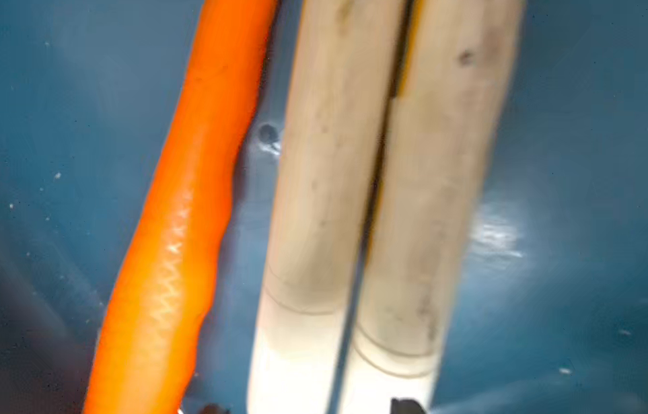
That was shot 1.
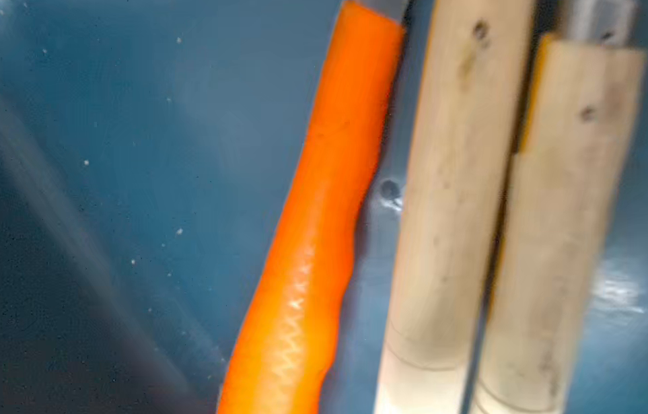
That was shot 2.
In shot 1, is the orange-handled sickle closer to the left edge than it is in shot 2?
yes
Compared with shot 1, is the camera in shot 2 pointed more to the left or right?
left
